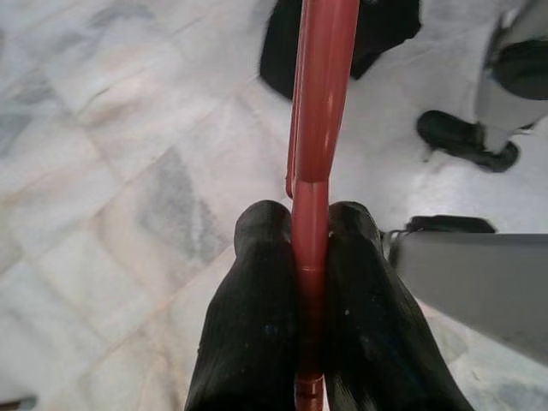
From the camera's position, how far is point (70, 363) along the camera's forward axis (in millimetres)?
713

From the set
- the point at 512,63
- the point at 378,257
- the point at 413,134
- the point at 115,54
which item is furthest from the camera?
the point at 115,54

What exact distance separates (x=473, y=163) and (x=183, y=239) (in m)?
0.583

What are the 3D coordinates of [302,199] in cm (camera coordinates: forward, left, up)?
(7.4, -0.6, 0.2)

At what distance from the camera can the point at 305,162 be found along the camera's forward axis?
0.073 m

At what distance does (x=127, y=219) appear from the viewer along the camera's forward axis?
71.6 cm

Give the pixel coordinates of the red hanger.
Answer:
[319,129]

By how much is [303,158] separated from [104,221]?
746 mm

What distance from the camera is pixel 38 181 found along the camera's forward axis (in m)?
0.750

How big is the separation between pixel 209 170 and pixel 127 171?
17.8 centimetres

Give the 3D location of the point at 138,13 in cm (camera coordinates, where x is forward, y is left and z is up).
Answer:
(75.8, 30.7, 43.1)

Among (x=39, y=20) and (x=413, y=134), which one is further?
(x=39, y=20)

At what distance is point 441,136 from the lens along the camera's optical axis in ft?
2.092

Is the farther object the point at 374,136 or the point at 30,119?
the point at 30,119

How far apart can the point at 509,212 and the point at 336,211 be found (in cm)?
69.3

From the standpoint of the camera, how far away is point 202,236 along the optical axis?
2.293 ft

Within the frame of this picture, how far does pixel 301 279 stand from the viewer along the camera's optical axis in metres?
0.073

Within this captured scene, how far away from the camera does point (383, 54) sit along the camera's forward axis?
0.679m
